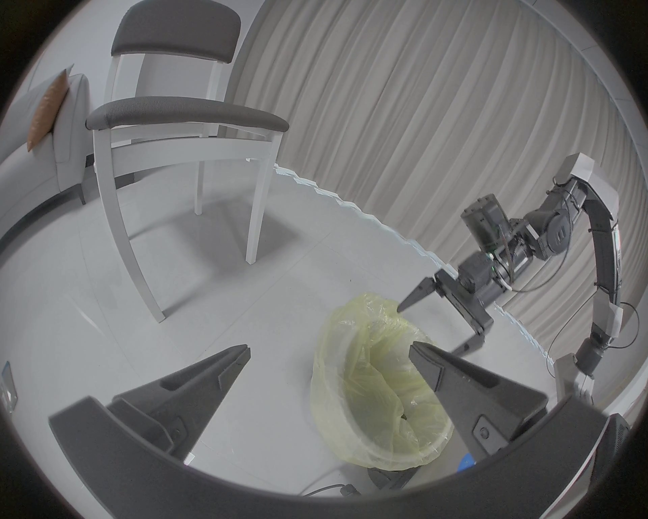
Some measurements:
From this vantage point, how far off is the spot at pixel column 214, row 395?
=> 2 in
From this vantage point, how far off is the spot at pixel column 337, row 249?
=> 33 in
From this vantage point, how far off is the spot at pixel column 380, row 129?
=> 40 in
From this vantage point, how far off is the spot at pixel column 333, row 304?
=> 23 in
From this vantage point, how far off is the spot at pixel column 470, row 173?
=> 36 in
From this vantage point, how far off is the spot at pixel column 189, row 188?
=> 30 in
